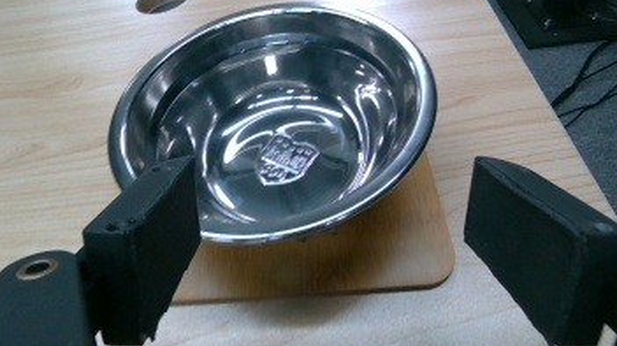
Is the round polished steel bowl more than 10 cm wide, edge to edge? Write 1 for yes and 0 for no.
=> 1
the depth at the round polished steel bowl? Use centimeters.
=> About 20.6 cm.
